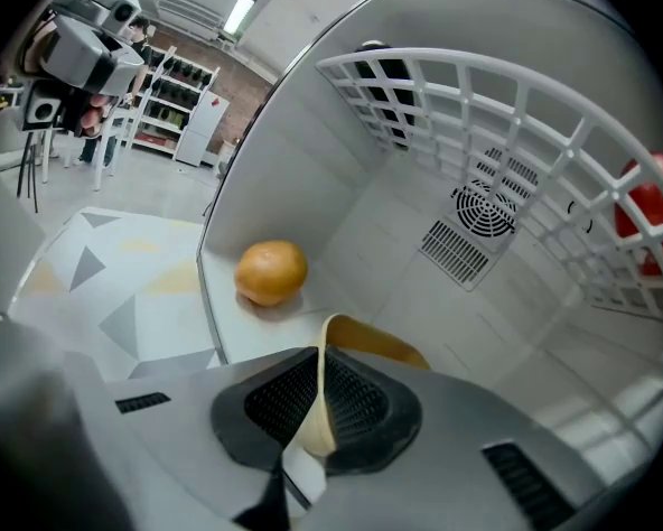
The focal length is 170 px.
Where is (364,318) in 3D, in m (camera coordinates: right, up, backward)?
(0.054, -0.086, -0.267)

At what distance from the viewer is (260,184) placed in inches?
6.78

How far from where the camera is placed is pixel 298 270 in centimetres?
17.8

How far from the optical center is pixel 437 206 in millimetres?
213

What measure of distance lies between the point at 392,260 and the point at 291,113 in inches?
9.06

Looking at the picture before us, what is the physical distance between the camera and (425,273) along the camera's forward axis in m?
0.221

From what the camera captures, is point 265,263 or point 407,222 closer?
point 265,263

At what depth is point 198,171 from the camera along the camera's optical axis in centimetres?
241.5

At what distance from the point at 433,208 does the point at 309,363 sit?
0.802 ft

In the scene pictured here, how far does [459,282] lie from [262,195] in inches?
10.68

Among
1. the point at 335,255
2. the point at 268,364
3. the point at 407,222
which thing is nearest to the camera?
the point at 268,364

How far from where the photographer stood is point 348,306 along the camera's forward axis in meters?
0.284

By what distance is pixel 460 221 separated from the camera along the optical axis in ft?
0.635

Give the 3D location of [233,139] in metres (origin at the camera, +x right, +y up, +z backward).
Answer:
(-2.209, 2.883, -2.940)

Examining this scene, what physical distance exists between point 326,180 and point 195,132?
4.010 meters

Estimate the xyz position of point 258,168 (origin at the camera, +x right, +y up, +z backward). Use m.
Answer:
(-0.079, 0.106, -0.159)

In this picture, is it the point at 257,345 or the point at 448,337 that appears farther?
the point at 448,337

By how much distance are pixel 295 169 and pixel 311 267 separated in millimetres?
176

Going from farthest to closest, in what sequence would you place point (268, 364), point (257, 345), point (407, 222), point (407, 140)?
point (407, 222) → point (407, 140) → point (257, 345) → point (268, 364)

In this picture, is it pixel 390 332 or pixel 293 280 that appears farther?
pixel 390 332

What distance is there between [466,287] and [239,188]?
30.0cm

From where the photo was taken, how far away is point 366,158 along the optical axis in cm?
23.2

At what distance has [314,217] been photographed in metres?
0.252
